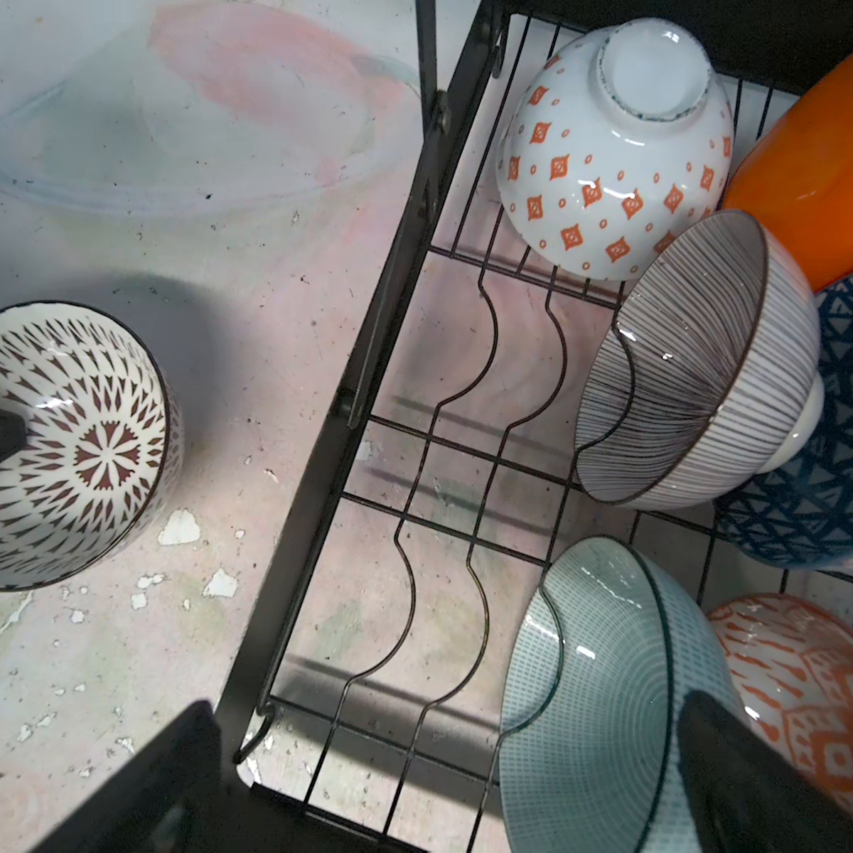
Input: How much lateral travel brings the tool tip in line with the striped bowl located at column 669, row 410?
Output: 11.0 centimetres right, roughly.
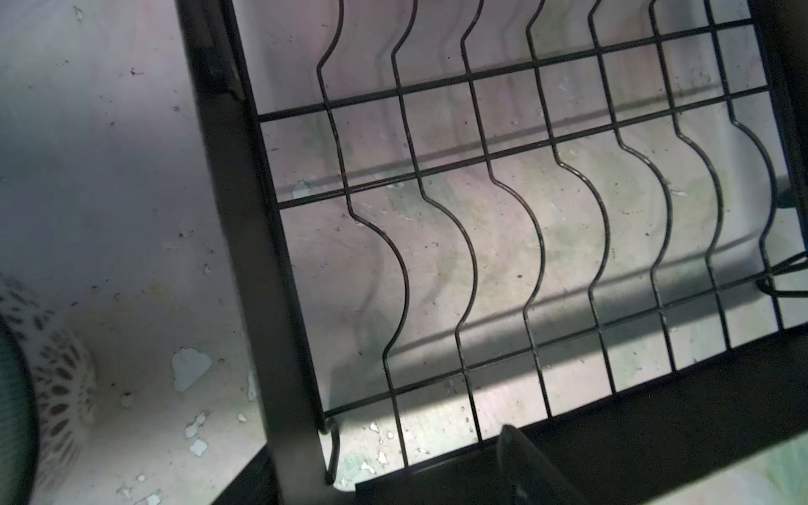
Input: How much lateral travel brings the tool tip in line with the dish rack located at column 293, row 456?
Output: 3.2 centimetres left, roughly.
